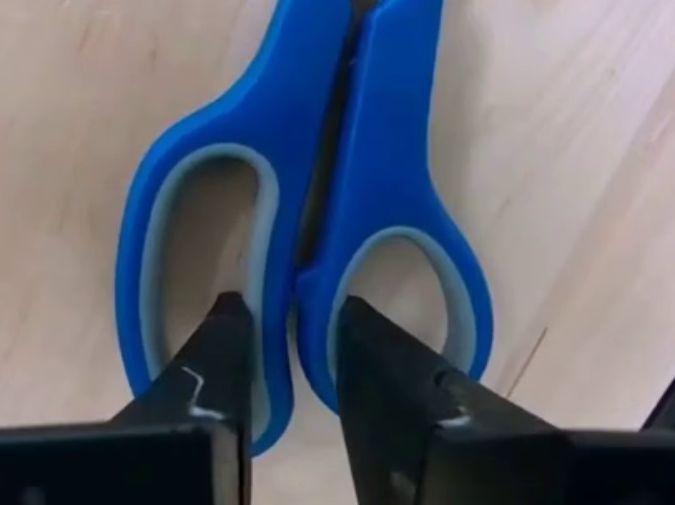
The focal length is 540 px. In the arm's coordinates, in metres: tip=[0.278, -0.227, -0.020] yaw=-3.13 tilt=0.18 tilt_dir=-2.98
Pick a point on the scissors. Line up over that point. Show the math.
Scissors: at (341, 72)
Where the gripper would land: (311, 325)
Gap right in the picture ≈ 0.001 m
Gap up in the picture ≈ 0.050 m
Picture right, in the arm's axes = (cos(yaw), sin(yaw)) = (cos(-3.13), sin(-3.13)) = (-1.000, -0.012)
Picture up, in the arm's axes = (-sin(yaw), cos(yaw)) = (0.012, -1.000)
Move = gap right · picture right + gap up · picture up = 0.001 · (-1.000, -0.012) + 0.050 · (0.012, -1.000) = (0.000, -0.050) m
New position = tip + move = (0.278, -0.227) + (0.000, -0.050) = (0.278, -0.277) m
Length of the move = √(0.000² + (-0.050)²) = 0.050 m
Lined up before the move (within 0.02 m)? 0.050 ≥ 0.02, so no
